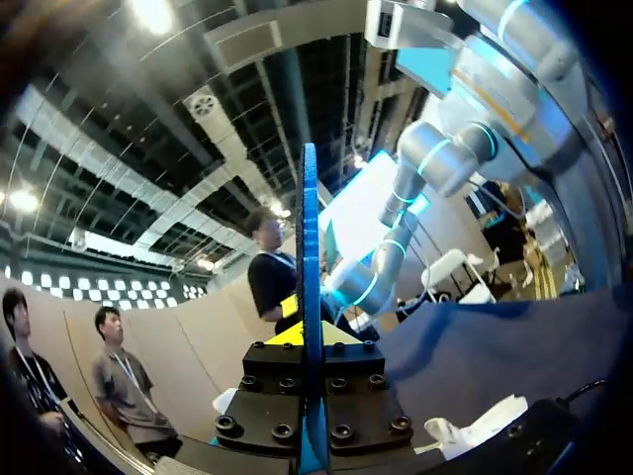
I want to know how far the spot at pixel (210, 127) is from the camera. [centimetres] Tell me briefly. From where the picture was taken, the spot at pixel (210, 127) is about 278.9 centimetres away.
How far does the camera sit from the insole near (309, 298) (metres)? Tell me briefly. The depth of the insole near (309, 298) is 0.083 metres.
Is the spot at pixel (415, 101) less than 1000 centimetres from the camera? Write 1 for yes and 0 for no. 1
